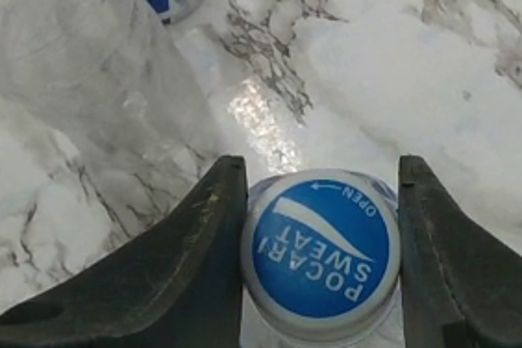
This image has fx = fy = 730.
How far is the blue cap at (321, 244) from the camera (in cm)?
12.5
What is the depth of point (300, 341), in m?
0.124
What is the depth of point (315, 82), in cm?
36.3
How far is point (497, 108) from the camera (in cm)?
35.7
